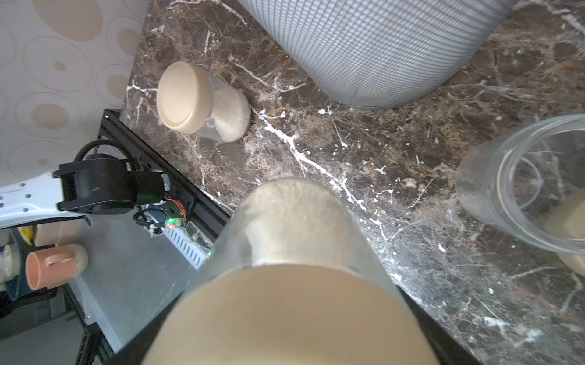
[request] Please tell me whether the lidded jar at <202, 100> or point <111, 291> is farther from the camera.
1: the lidded jar at <202, 100> 2: point <111, 291>
[reply] 2
[request] How far back from point <453, 147> is point <92, 227> along the optical axis?
1: 0.348 meters 2: 0.190 meters
[reply] 1
[request] ok so point <492, 162> and point <427, 239>, which one is further away from the camera in this shot
1: point <427, 239> 2: point <492, 162>
[reply] 1
[request] What is the distance between the camera and point <81, 182>?
1: 0.305 meters 2: 0.595 meters
[reply] 1
[request] is point <67, 265> further away than 0.24 meters from cam
1: Yes 2: No
[reply] 1
